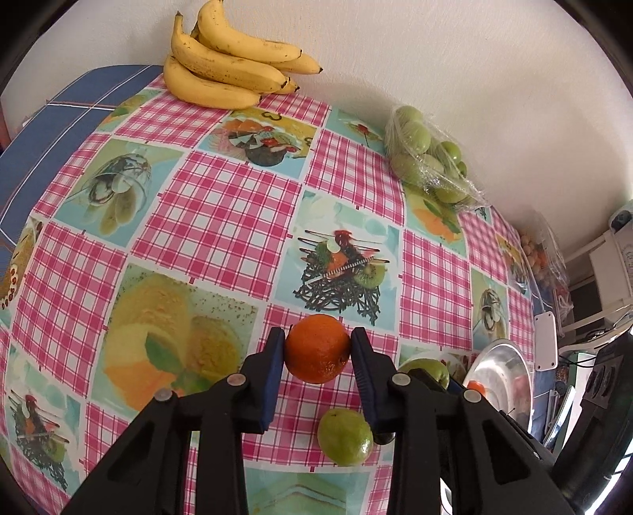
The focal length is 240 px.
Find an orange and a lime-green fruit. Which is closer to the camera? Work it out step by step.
Orange: pixel (317, 344), depth ≈ 11.1 cm
Lime-green fruit: pixel (343, 433), depth ≈ 13.5 cm
Depths: 11.1 < 13.5
Closer to the camera: orange
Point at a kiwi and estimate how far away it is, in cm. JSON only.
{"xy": [370, 276], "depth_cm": 22.5}
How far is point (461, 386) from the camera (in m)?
0.147
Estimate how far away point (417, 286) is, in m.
0.242
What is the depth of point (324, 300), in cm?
20.1
